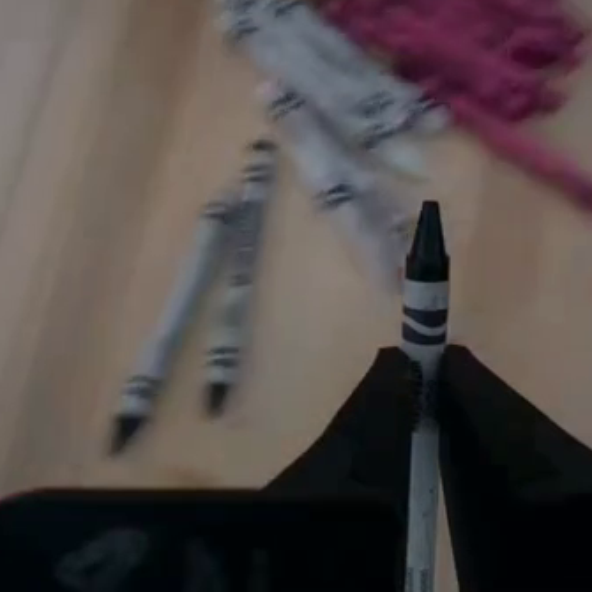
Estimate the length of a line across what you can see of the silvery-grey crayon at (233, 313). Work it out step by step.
True span ≈ 9.1 cm
Opposite edges: (213, 412), (269, 142)
Apparent span = sqrt((269 - 213)^2 + (412 - 142)^2) = 276 px
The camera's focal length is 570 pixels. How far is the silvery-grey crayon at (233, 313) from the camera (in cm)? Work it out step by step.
Depth = focal length * true span / apparent span = 570 * 9.1 / 276 = 18.8 cm
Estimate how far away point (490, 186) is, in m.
0.194
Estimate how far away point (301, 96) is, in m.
0.198
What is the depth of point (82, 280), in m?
0.191
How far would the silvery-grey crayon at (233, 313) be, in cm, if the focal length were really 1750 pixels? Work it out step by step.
Depth = focal length * true span / apparent span = 1750 * 9.1 / 276 = 57.7 cm
